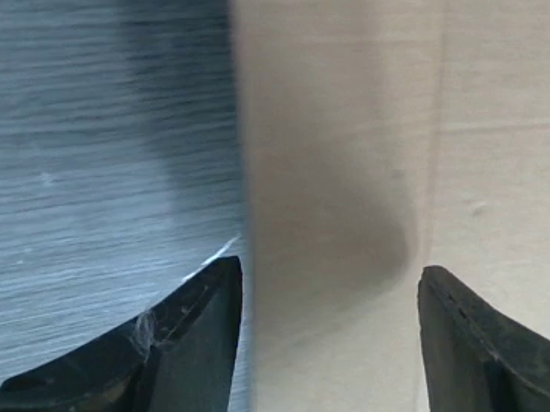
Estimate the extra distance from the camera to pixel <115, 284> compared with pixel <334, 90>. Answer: Approximately 0.052m.
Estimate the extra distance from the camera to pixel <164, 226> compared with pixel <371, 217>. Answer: Approximately 0.029m.
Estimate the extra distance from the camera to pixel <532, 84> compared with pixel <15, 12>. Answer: Approximately 0.021m.
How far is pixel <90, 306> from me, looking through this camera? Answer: Approximately 0.187m.
